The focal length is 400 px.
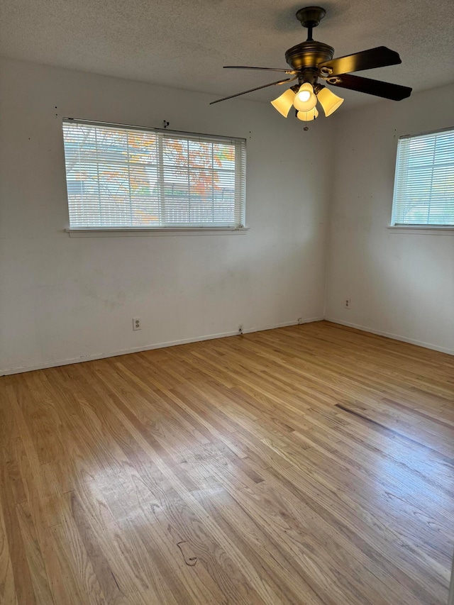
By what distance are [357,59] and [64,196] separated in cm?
262

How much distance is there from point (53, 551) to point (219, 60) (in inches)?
135

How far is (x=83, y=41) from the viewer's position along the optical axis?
9.45 feet

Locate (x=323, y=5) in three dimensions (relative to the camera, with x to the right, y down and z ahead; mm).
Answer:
(575, -1778, 2381)

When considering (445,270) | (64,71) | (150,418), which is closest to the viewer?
(150,418)

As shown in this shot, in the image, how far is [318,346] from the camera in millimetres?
4379

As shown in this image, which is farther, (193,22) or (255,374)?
(255,374)

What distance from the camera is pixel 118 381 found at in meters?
3.38

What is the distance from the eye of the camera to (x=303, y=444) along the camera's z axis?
2.42 m

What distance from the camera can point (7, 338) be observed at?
3518mm

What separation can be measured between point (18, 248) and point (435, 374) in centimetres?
384

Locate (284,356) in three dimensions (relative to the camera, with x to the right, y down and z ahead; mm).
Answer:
(581, 549, 4051)

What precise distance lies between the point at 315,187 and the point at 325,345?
2072mm

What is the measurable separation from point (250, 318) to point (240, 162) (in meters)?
1.82

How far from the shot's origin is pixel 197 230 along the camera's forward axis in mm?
4309

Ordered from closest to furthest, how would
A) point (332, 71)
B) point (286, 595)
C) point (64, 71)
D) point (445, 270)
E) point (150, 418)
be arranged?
point (286, 595)
point (332, 71)
point (150, 418)
point (64, 71)
point (445, 270)

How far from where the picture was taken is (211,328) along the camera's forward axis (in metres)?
4.61

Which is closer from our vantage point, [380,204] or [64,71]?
[64,71]

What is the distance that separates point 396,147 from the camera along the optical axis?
174 inches

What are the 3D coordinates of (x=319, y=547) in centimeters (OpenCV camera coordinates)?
(38, 101, 164)

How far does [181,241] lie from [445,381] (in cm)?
282

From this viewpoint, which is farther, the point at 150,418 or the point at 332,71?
the point at 150,418

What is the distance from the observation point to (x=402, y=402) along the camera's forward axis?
3004 millimetres
